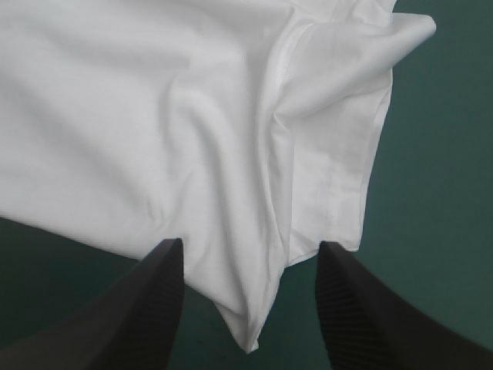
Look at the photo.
Is the gripper's aim off the T-shirt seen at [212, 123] by no more than 1.2 centimeters? Answer: nope
find the forward offset of the T-shirt from the fingertips along the gripper's pointing direction
No need to be exact. Reply in plain English. Answer: 18 centimeters more.
